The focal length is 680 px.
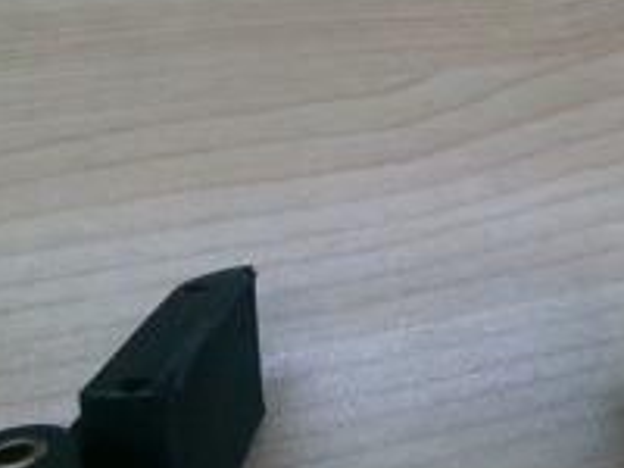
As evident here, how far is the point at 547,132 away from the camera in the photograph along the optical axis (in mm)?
135

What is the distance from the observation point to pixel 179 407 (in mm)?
68

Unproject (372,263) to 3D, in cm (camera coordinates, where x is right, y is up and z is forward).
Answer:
(1.1, -0.5, 12.1)

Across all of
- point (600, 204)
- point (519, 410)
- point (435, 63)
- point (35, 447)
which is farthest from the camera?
point (435, 63)

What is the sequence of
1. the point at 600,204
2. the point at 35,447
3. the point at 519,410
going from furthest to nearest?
the point at 600,204 → the point at 519,410 → the point at 35,447

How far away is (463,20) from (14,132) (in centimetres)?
9.9

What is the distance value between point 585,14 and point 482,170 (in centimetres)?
5.5

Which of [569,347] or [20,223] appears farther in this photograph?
[20,223]

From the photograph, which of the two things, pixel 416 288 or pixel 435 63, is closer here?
pixel 416 288

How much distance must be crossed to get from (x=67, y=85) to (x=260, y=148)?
0.045m

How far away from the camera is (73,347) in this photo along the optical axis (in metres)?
0.117

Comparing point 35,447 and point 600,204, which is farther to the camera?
point 600,204

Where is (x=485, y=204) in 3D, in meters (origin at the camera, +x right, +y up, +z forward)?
(0.033, 0.006, 0.126)

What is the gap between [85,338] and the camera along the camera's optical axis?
0.385 ft

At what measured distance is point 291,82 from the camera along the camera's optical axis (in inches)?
5.81

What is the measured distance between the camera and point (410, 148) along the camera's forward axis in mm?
135

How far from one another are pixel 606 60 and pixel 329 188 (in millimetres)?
70

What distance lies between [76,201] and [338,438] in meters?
0.068

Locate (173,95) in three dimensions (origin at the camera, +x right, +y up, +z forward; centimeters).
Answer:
(-2.8, 2.9, 14.8)

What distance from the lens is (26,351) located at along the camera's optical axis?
11.7 cm

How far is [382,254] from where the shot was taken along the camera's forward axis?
0.400 ft

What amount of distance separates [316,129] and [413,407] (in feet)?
0.201

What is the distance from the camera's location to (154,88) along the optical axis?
149mm
